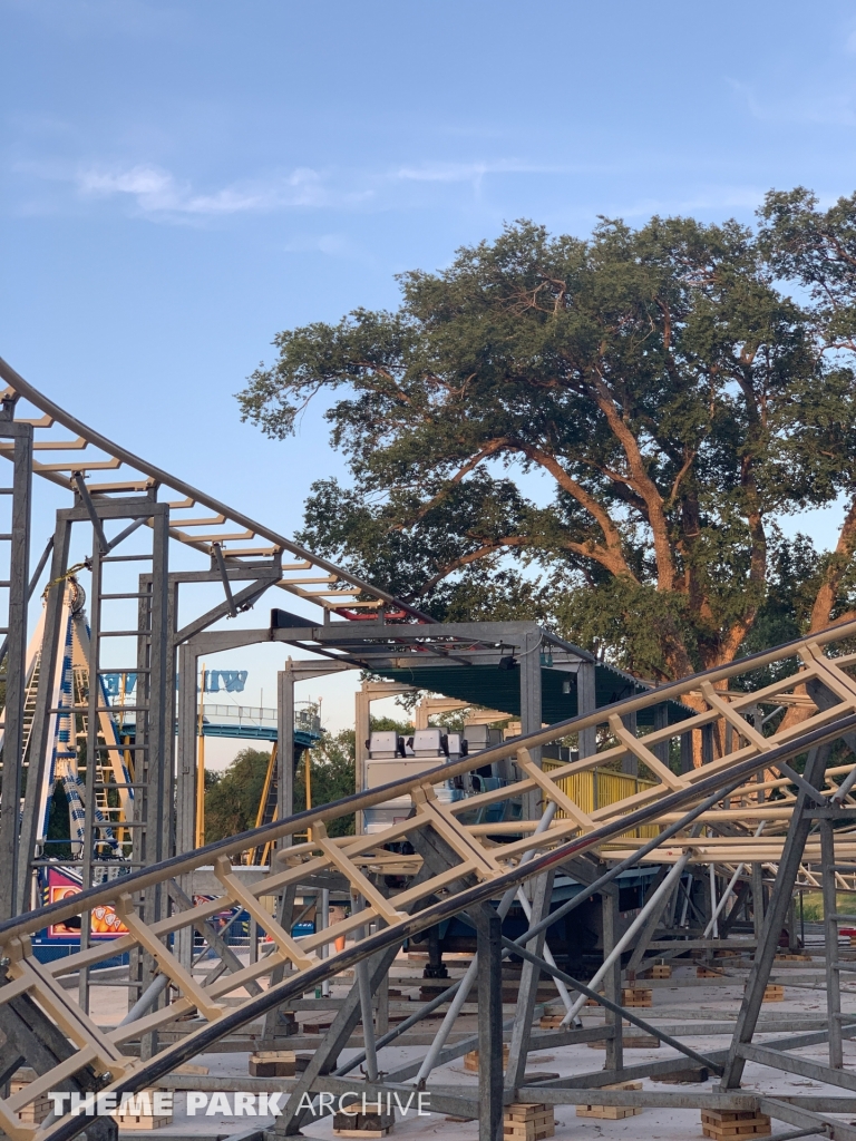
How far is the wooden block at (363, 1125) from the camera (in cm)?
844.5
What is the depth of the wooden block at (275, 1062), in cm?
1018.0
